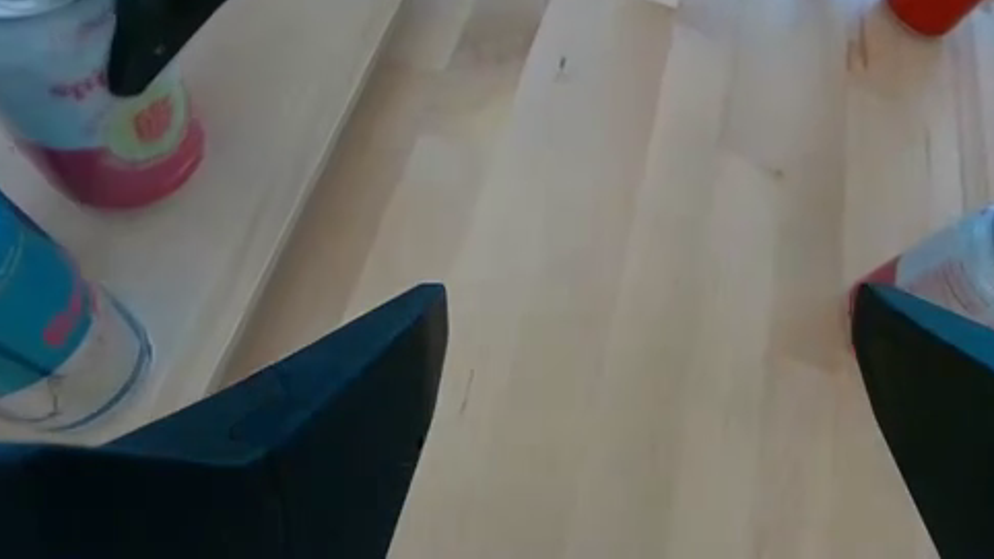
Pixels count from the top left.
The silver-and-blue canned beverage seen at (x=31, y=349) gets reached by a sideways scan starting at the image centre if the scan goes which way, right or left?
Left
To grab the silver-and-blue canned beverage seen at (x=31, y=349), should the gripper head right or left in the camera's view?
Left
